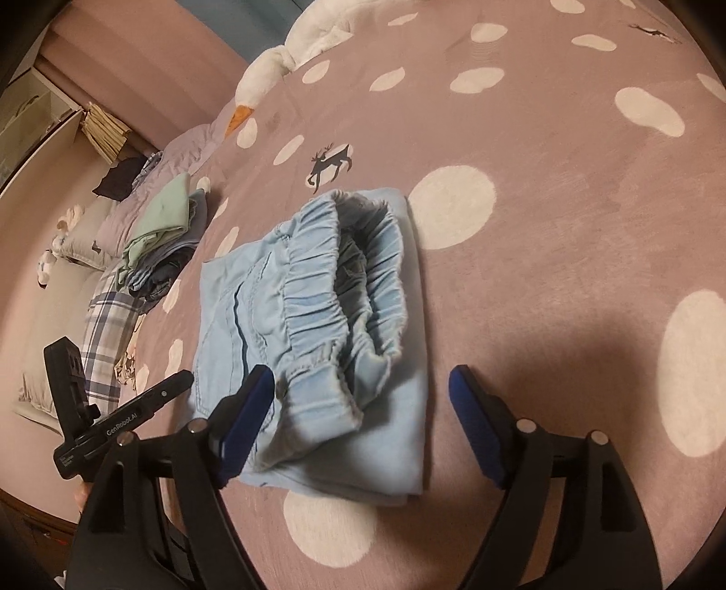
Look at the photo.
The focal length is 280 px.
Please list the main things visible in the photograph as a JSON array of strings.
["gripper", "folded light blue denim garment", "spotted bedspread", "stack of folded clothes", "plaid fabric", "pillows", "curtain"]
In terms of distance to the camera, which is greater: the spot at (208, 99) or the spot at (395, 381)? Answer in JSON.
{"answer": "spot at (208, 99)"}
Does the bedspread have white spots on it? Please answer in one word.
Yes
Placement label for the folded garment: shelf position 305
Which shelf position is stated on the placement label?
The label states shelf position 305.
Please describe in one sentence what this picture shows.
A two-fingered gripper is positioned over a folded light blue denim garment lying on a brownish-pink bedspread with white spots, with other folded clothes and pillows in the background.
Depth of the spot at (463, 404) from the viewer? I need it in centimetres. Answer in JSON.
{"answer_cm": 9.1}
